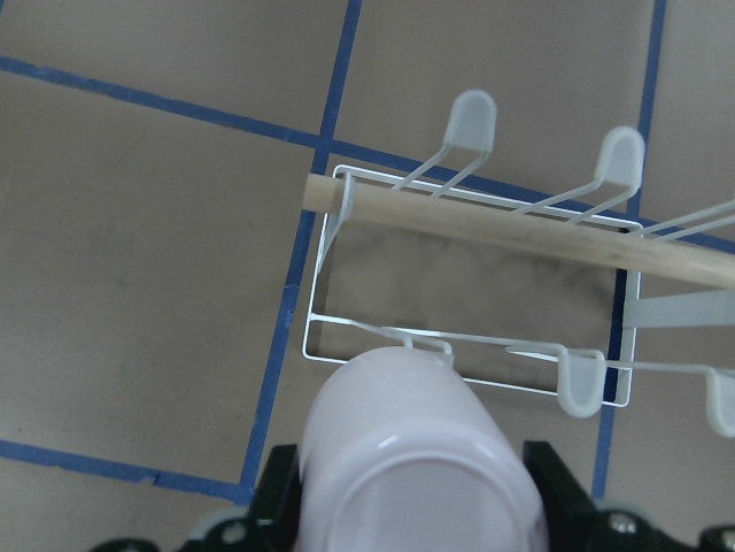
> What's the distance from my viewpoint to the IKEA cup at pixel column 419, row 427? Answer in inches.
About 5.0 inches from the camera.
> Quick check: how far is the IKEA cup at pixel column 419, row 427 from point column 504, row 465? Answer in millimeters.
Looks like 22 millimeters.
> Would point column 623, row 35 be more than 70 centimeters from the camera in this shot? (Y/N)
N
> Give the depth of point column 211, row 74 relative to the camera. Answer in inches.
Close to 14.6 inches.
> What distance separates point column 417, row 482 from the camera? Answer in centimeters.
It's about 12.5 centimeters away.
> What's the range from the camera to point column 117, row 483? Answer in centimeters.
Around 33.0 centimeters.
